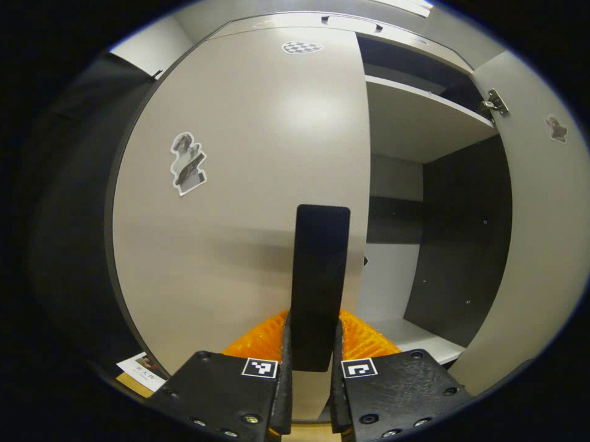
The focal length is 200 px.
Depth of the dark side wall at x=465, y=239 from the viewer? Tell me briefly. That's 25.3 centimeters.
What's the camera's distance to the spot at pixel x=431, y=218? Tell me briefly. Around 37.1 centimeters.
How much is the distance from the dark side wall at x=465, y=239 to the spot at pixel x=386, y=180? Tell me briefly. Close to 24.2 centimeters.
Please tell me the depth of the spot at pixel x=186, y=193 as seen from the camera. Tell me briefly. Roughly 14.0 centimeters from the viewpoint.
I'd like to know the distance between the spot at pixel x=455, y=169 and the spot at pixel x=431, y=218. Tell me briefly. Just about 14.4 centimeters.
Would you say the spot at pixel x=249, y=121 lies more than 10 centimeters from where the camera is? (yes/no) yes
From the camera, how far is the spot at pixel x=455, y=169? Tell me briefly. Looks like 28.2 centimeters.
